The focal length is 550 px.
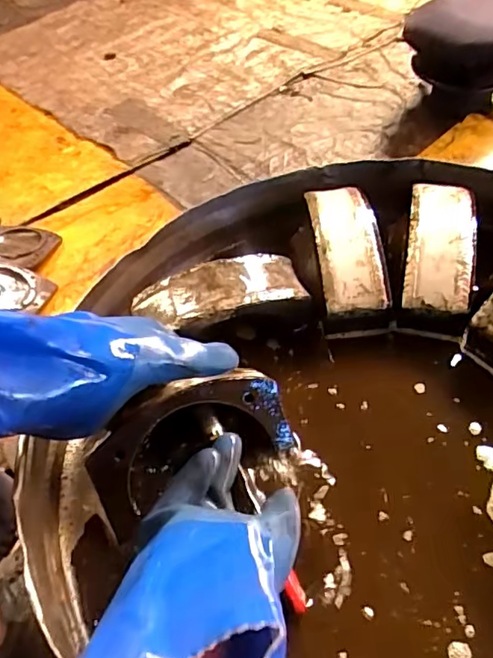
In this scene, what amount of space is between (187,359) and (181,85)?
1.899 m

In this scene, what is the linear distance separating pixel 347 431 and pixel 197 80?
6.350 ft

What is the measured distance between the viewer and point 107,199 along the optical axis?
145.1cm

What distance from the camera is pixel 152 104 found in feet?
6.224

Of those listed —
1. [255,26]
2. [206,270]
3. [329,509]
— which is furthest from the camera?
[255,26]

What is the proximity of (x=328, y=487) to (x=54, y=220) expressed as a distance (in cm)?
115.4

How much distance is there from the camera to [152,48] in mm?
2594

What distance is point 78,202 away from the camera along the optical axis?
1.446 m

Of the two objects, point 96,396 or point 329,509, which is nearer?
point 96,396

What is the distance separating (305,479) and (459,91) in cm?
140.1

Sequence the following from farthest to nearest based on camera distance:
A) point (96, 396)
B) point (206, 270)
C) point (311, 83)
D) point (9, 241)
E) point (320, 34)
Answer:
point (320, 34), point (311, 83), point (9, 241), point (206, 270), point (96, 396)

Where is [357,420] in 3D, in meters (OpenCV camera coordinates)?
(0.097, 0.080, 0.484)

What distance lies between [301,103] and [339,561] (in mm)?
1636

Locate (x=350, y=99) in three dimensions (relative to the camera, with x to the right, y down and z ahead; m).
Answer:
(0.329, -0.722, 1.751)

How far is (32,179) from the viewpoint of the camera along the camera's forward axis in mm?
1582

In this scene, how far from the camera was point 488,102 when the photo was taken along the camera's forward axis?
151.7 centimetres

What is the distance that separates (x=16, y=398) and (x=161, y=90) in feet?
6.326

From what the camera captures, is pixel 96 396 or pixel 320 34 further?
pixel 320 34

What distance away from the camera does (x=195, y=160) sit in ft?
5.077

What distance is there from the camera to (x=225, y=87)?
197.7cm

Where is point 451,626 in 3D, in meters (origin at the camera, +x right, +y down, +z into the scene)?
(0.142, 0.205, 0.379)

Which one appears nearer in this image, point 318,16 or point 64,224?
point 64,224

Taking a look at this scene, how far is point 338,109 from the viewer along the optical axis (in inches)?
66.24
